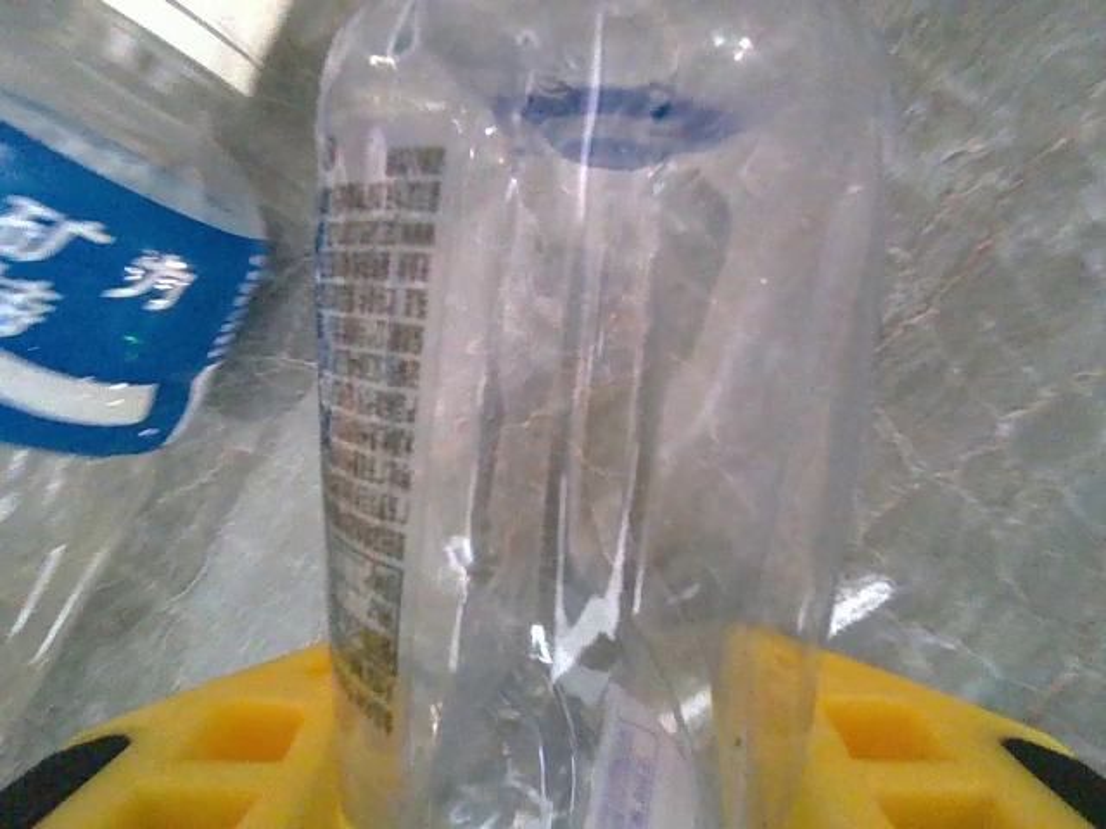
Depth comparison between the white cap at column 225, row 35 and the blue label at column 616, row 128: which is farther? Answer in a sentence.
Comparing the blue label at column 616, row 128 and the white cap at column 225, row 35, the more distant object is the blue label.
